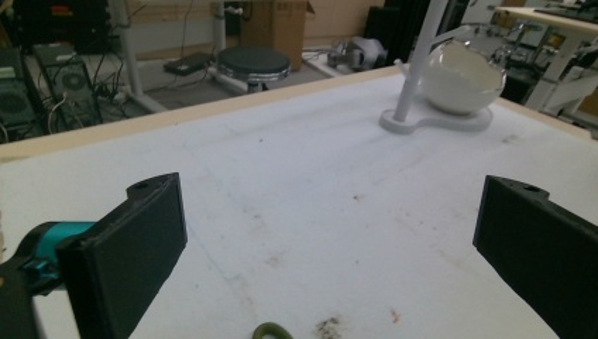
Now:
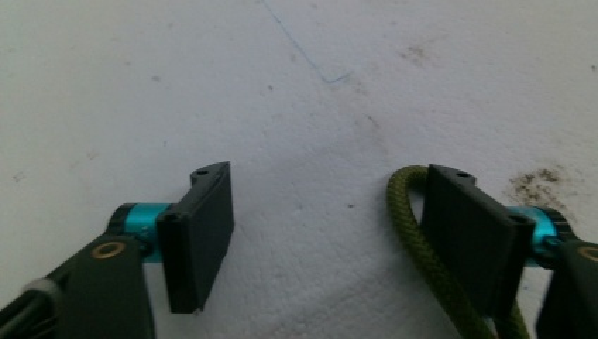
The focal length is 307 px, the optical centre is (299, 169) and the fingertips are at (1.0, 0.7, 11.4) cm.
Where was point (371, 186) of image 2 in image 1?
[245, 336]
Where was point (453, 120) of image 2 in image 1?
[290, 295]
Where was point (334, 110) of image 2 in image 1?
[230, 296]
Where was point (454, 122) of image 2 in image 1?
[290, 296]
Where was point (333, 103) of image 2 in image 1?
[230, 292]
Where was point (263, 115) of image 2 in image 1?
[192, 302]
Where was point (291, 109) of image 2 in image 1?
[207, 297]
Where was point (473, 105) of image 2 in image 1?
[300, 286]
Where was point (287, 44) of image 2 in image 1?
[206, 260]
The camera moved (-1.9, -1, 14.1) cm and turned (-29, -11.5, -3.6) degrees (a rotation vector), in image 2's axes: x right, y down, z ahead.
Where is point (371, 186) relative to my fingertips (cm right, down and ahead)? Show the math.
In image 1: (245, 336)
Lens distortion: small
Corrected for the turn = (245, 336) rotated by (29, 11.5, 3.6) degrees = (307, 164)
Shift in x = 307 - 371 = -64 px
Pixels from centre = 307 - 299 = 8 px
Depth = (focal length * move right - pixels from centre * move ahead) / shift = (307 * (-1.9) - 8 * 14.1) / (-64) = (-583.3 - 112.8) / (-64) = -696.1 / (-64) = 10.9 cm
Right of the camera = (x - centre x) * depth / focal length = (371 - 299) * 10.9 / 307 = 2.6 cm
Down from the camera = (y - centre y) * depth / focal length = (186 - 169) * 10.9 / 307 = 0.6 cm
From the fingertips = (right, down, depth) - fingertips = (2.6, 0.6, 10.9) - (1.0, 0.7, 11.4) = (1.6, -0.1, -0.5) cm
Is that point where the fingertips would close? yes
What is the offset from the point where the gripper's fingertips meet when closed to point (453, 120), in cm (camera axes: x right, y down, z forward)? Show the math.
In image 1: (290, 295)
Lens distortion: small
Corrected for the turn = (290, 295) rotated by (29, 11.5, 3.6) degrees = (349, 134)
Shift in x = 349 - 453 = -104 px
Pixels from centre = 349 - 299 = 50 px
Depth = (focal length * move right - pixels from centre * move ahead) / shift = (307 * (-1.9) - 50 * 14.1) / (-104) = (-583.3 - 705) / (-104) = -1288.3 / (-104) = 12.4 cm
Right of the camera = (x - centre x) * depth / focal length = (453 - 299) * 12.4 / 307 = 6.2 cm
Down from the camera = (y - centre y) * depth / focal length = (120 - 169) * 12.4 / 307 = -2.0 cm
From the fingertips = (right, down, depth) - fingertips = (6.2, -2.0, 12.4) - (1.0, 0.7, 11.4) = (5.2, -2.7, 1.0) cm
Is that point where the fingertips would close? no
